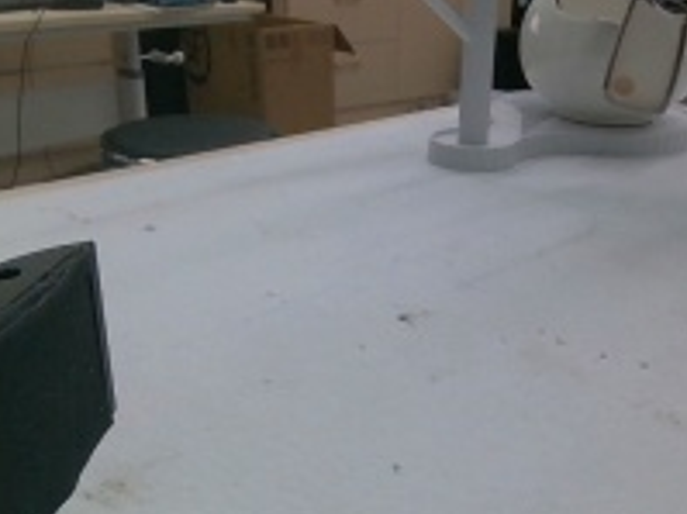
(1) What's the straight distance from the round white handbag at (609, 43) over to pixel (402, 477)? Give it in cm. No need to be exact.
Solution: 39 cm.
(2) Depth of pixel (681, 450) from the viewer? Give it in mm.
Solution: 214 mm.
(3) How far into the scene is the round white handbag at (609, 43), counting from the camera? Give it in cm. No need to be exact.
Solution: 50 cm.
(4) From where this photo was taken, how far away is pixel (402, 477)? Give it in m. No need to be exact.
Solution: 0.21 m.
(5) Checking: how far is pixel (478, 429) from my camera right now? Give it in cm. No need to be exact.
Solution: 22 cm.
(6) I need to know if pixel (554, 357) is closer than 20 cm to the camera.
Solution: No.
